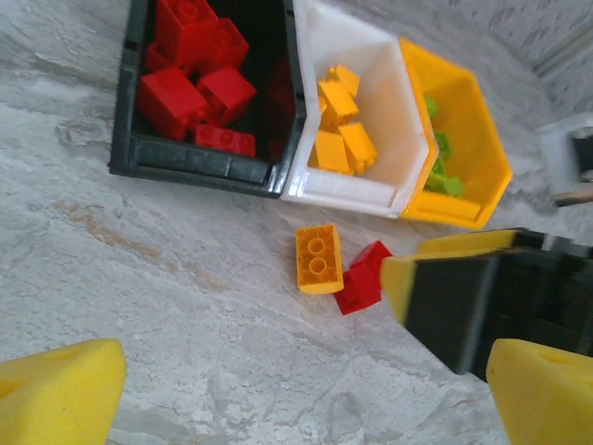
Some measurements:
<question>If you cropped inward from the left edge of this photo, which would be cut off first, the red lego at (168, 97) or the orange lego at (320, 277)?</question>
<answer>the red lego</answer>
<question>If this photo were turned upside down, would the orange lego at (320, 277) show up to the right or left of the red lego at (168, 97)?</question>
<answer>left</answer>
